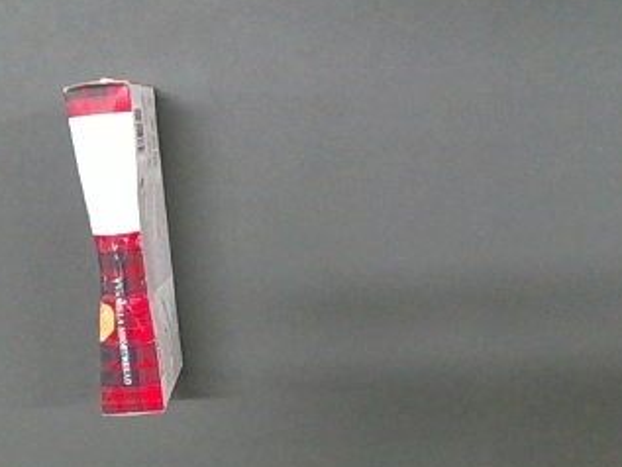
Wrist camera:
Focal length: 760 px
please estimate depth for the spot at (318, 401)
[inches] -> Its depth is about 21.9 in.
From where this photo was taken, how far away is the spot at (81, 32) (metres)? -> The spot at (81, 32) sits about 0.502 m away.
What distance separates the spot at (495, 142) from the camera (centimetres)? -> The depth is 52.8 cm.
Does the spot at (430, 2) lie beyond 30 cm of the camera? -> Yes.
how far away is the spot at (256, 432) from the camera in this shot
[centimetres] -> Its depth is about 55.7 cm.
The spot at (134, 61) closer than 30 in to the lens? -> Yes.
